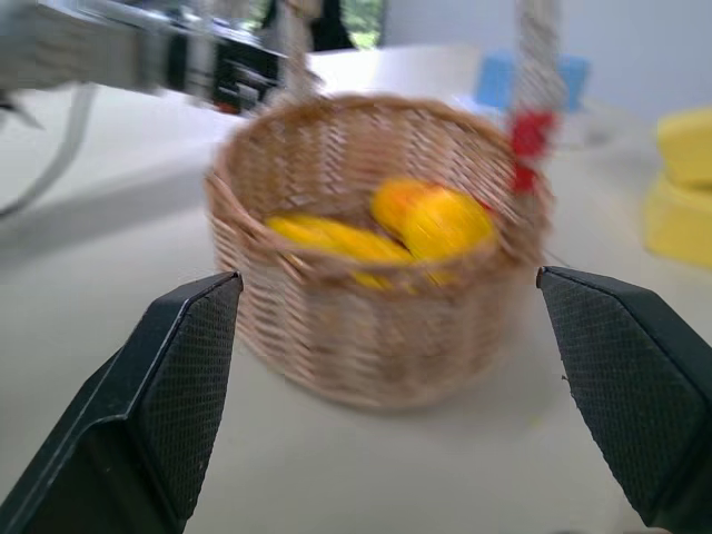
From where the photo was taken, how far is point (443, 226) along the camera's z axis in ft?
0.835

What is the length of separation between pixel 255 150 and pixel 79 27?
13.5 cm

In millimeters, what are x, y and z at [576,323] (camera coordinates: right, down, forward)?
(45, 11, 87)

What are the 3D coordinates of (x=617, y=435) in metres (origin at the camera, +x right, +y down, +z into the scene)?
(0.045, 0.028, 0.073)

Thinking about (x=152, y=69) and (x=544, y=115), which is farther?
(x=152, y=69)

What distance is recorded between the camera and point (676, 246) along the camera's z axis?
35.6cm

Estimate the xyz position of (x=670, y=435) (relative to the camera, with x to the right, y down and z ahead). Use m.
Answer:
(0.046, 0.024, 0.062)

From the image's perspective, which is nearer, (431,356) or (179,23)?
(431,356)

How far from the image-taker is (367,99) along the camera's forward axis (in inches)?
12.29

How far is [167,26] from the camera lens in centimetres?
29.4

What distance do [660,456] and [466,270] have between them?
0.122m

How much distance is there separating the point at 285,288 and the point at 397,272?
2.01 inches

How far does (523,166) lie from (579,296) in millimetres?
97

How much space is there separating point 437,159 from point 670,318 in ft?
0.886

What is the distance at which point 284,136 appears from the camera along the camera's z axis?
0.979ft

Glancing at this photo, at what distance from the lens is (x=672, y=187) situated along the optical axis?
1.196 feet

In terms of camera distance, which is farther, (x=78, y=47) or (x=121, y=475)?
(x=78, y=47)

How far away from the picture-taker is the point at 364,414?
227 millimetres

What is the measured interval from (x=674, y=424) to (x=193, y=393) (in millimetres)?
72

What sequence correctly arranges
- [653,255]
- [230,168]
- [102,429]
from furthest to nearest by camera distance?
[653,255]
[230,168]
[102,429]

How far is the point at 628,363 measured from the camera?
0.071m

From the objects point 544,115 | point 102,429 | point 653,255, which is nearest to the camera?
point 102,429

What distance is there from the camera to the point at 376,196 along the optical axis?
333mm
